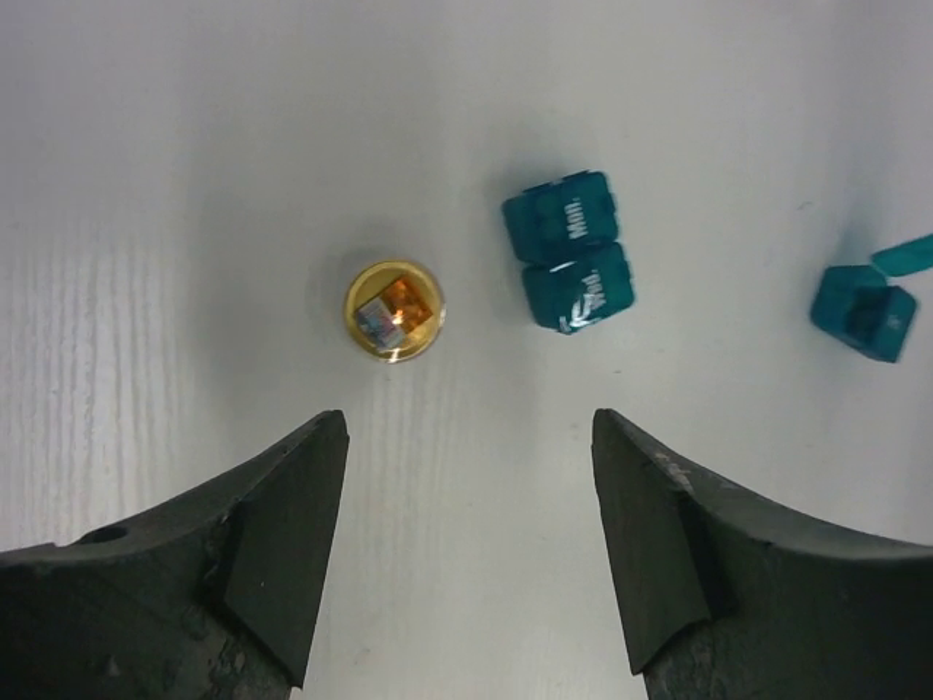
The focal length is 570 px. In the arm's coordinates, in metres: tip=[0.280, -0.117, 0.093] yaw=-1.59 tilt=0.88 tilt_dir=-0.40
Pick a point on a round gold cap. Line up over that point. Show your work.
Round gold cap: at (391, 309)
Spot straight below the gripper: (385, 383)
Offset right in the picture ~ -0.003 m
Offset up in the picture ~ 0.029 m
Picture right, in the arm's axes = (cos(yaw), sin(yaw)) = (cos(-1.59), sin(-1.59)) = (-0.019, -1.000)
Picture up, in the arm's axes = (-sin(yaw), cos(yaw)) = (1.000, -0.019)
Move = offset right * picture right + offset up * picture up = -0.003 * (-0.019, -1.000) + 0.029 * (1.000, -0.019) = (0.029, 0.002) m
Goal = tip + move = (0.280, -0.117) + (0.029, 0.002) = (0.309, -0.115) m
Distance to move = sqrt(0.029**2 + 0.002**2) = 0.029 m
Lined up before moving (within 0.02 m)? 0.029 >= 0.02, so no
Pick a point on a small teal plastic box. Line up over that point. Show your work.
Small teal plastic box: at (863, 309)
Spot straight below the gripper: (385, 383)
Offset right in the picture ~ 0.261 m
Offset up in the picture ~ 0.026 m
Picture right, in the arm's axes = (cos(yaw), sin(yaw)) = (cos(-1.59), sin(-1.59)) = (-0.019, -1.000)
Picture up, in the arm's axes = (-sin(yaw), cos(yaw)) = (1.000, -0.019)
Move = offset right * picture right + offset up * picture up = 0.261 * (-0.019, -1.000) + 0.026 * (1.000, -0.019) = (0.021, -0.261) m
Goal = tip + move = (0.280, -0.117) + (0.021, -0.261) = (0.301, -0.378) m
Distance to move = sqrt(0.021**2 + (-0.261)**2) = 0.262 m
Lined up before moving (within 0.02 m)? 0.262 >= 0.02, so no
